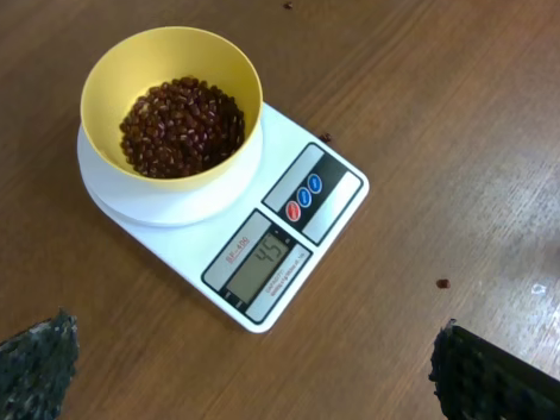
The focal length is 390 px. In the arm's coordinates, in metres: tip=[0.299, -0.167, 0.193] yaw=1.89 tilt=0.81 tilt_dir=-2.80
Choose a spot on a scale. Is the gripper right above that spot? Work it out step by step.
Scale: pixel (243, 233)
Going straight down, the gripper lands at: (263, 346)
Gap right in the image ≈ -0.016 m
Gap up in the image ≈ 0.080 m
Image right, in the arm's axes = (cos(yaw), sin(yaw)) = (cos(1.89), sin(1.89)) = (-0.314, 0.949)
Image up, in the arm's axes = (-sin(yaw), cos(yaw)) = (-0.949, -0.314)
Move = gap right × image right + gap up × image up = -0.016 × (-0.314, 0.949) + 0.080 × (-0.949, -0.314) = (-0.071, -0.040) m
Goal = tip + move = (0.299, -0.167) + (-0.071, -0.040) = (0.228, -0.207) m
Distance to move = √((-0.071)² + (-0.040)²) = 0.081 m
Lined up (within 0.02 m)? 0.081 ≥ 0.02, so no
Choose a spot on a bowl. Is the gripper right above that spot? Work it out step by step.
Bowl: pixel (167, 52)
Going straight down, the gripper lands at: (263, 346)
Gap right in the image ≈ -0.073 m
Gap up in the image ≈ 0.205 m
Image right, in the arm's axes = (cos(yaw), sin(yaw)) = (cos(1.89), sin(1.89)) = (-0.314, 0.949)
Image up, in the arm's axes = (-sin(yaw), cos(yaw)) = (-0.949, -0.314)
Move = gap right × image right + gap up × image up = -0.073 × (-0.314, 0.949) + 0.205 × (-0.949, -0.314) = (-0.172, -0.134) m
Goal = tip + move = (0.299, -0.167) + (-0.172, -0.134) = (0.127, -0.301) m
Distance to move = √((-0.172)² + (-0.134)²) = 0.218 m
Lined up (within 0.02 m)? 0.218 ≥ 0.02, so no
